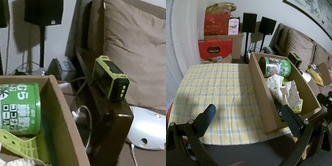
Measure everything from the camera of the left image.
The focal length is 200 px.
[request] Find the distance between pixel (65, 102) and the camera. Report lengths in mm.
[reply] That's 343 mm.
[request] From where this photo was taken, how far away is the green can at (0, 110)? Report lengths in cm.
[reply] It's 30.3 cm away.
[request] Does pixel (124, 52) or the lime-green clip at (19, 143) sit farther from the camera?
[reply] Looks like pixel (124, 52).
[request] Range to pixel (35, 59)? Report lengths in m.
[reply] 1.183 m, roughly.
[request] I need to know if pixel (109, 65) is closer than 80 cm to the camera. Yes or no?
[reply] yes
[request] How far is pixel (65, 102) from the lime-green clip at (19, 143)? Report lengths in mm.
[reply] About 113 mm apart.
